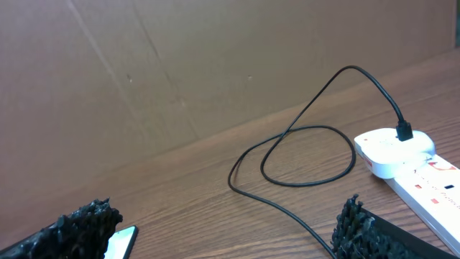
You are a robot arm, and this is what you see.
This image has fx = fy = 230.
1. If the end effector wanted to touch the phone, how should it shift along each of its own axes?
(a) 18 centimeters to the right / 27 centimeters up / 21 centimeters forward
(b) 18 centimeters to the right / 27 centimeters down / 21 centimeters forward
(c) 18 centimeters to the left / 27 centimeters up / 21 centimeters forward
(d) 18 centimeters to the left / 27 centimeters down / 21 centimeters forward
d
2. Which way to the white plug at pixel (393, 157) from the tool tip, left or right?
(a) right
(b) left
a
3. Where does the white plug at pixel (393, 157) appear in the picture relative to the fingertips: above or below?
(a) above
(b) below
a
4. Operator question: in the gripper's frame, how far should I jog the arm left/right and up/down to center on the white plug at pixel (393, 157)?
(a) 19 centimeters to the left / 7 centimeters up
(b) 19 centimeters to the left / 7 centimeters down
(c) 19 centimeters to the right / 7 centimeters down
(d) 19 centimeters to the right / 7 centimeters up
c
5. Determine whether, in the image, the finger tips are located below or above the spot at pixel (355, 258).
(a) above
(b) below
a
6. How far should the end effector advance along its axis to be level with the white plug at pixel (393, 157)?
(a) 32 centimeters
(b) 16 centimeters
b
